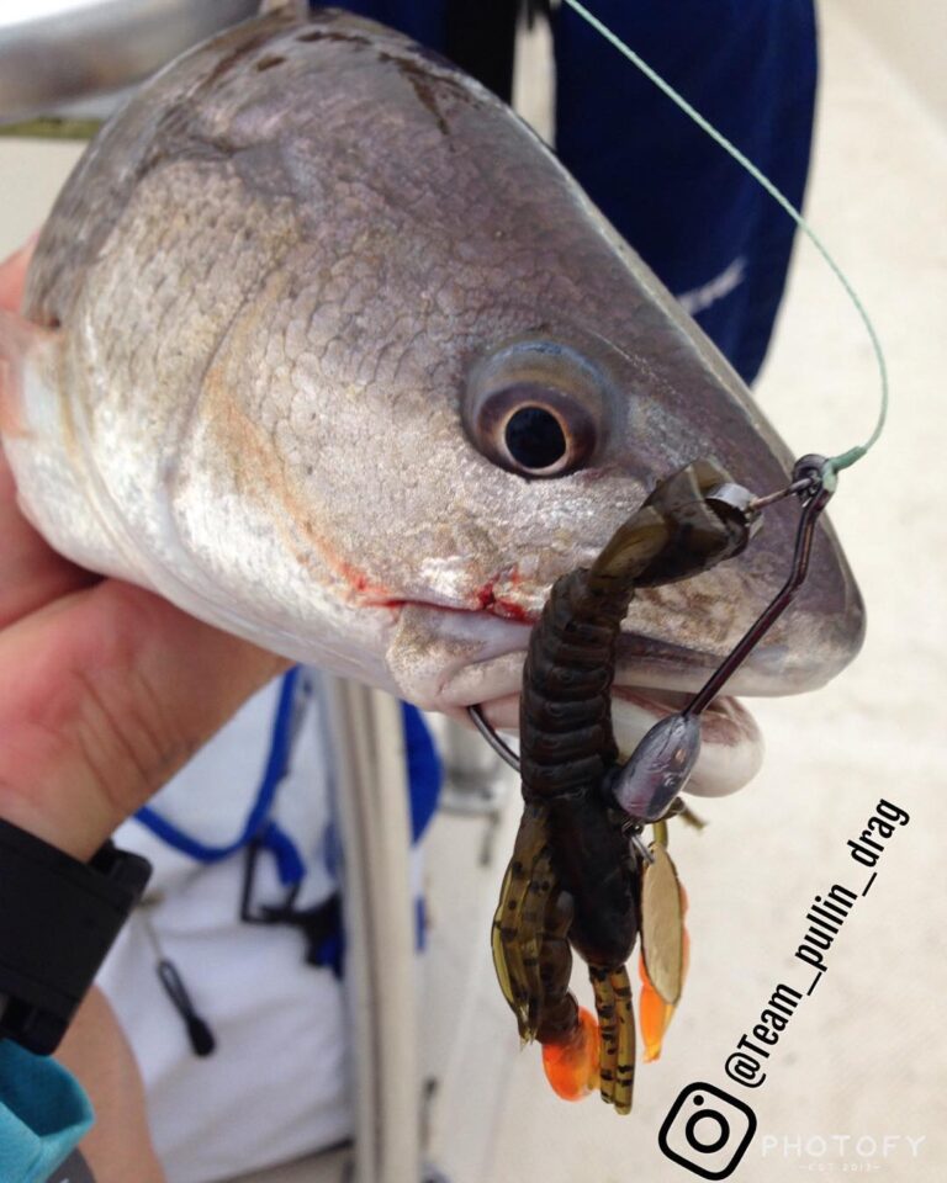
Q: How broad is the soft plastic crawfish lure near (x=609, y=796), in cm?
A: 2.6 cm
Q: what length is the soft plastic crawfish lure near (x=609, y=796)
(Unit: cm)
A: 7.9 cm
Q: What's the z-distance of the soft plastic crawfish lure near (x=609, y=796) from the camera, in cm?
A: 22.7 cm
